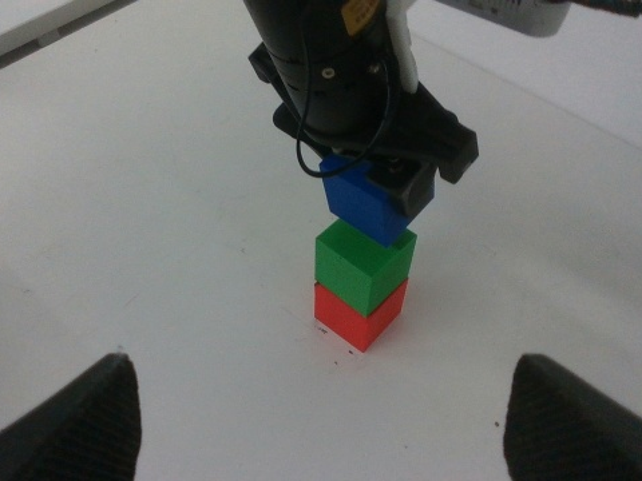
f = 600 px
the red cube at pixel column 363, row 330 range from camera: 0.454 meters.
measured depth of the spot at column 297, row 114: 0.328 meters.
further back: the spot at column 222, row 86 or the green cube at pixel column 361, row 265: The spot at column 222, row 86.
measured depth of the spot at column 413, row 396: 0.460 meters.
